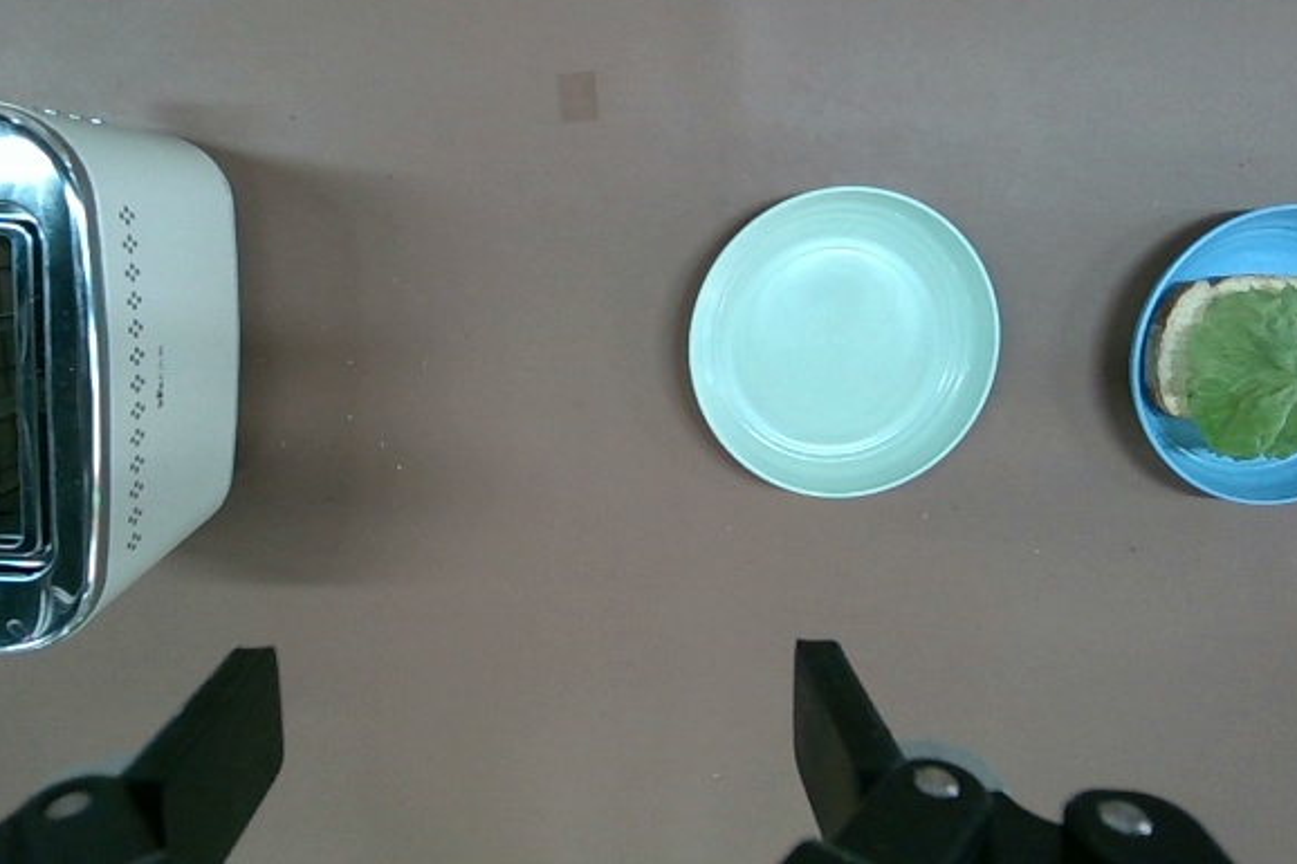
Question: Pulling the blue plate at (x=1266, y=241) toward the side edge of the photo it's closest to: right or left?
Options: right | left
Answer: right

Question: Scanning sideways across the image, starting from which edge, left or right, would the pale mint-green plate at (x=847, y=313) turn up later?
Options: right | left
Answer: left

